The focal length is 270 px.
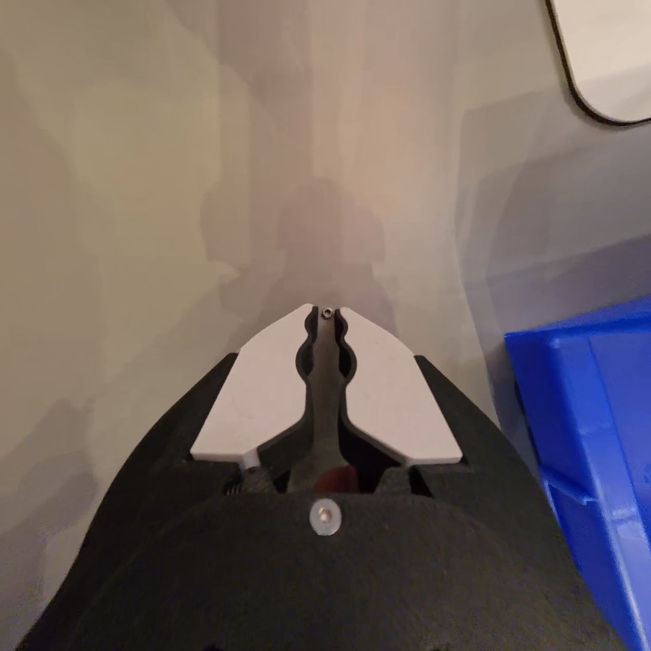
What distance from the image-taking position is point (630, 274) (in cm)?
15.0

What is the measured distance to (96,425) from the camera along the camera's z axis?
0.145 meters

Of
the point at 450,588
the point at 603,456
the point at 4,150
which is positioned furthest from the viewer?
the point at 4,150

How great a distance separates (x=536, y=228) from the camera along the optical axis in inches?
5.91

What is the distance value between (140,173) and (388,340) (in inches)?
6.22

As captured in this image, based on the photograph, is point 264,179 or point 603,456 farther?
point 264,179

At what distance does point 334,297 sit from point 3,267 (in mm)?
177

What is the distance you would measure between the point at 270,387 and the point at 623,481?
0.418ft

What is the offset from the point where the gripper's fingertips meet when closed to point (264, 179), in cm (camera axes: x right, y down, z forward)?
(-3.3, -7.2, 0.4)

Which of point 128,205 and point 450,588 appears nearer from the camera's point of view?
point 450,588

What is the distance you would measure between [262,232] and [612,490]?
18.1 centimetres

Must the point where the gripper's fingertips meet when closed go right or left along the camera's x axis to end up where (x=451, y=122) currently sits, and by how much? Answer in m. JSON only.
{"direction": "right", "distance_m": 0.069}

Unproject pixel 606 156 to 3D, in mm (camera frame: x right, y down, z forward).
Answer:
(155, -93, 151)

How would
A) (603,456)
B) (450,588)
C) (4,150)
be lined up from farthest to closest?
(4,150) > (603,456) > (450,588)

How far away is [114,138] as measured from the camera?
14.7 centimetres

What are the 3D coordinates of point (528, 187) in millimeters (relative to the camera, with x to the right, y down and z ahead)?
(112, -76, 150)

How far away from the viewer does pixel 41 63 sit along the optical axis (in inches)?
5.78

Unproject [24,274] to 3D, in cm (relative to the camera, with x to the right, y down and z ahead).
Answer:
(-16.0, -2.7, 14.5)

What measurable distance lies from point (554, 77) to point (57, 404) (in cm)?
32.3

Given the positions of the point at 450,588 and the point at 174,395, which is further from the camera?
the point at 174,395

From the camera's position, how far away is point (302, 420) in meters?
0.072

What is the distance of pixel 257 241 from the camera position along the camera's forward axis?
0.148 metres

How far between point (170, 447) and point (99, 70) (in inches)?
8.06

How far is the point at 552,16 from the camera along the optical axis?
152 millimetres

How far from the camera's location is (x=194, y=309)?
0.483 feet

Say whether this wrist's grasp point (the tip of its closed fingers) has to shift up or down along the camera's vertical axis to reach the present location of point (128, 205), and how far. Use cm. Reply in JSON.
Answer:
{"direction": "up", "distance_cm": 5.7}

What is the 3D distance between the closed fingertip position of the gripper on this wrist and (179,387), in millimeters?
88
